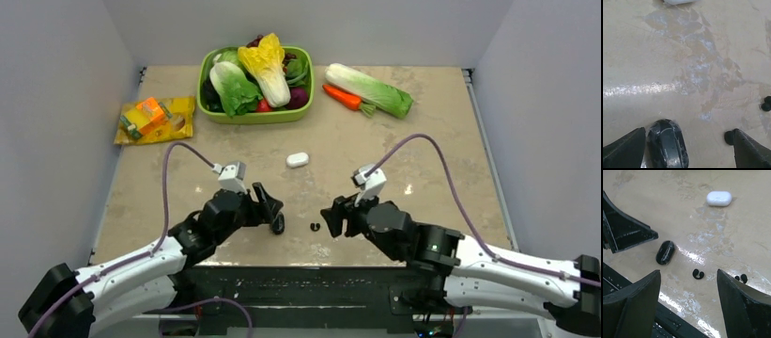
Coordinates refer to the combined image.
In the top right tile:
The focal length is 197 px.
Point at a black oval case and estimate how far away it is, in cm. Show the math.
Location: (665, 147)
Opposite edges: (650, 155), (685, 145)
Size in pixels = sqrt((685 - 650)^2 + (155 - 145)^2) = 36 px
True size: about 3.8 cm
Distance = focal length * true size / size in pixels = 197 * 3.8 / 36 = 20.8 cm
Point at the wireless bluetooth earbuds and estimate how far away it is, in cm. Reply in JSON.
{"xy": [768, 103], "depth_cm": 32.6}
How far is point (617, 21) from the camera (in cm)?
21.2
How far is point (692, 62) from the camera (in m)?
0.260
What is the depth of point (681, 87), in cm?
24.6
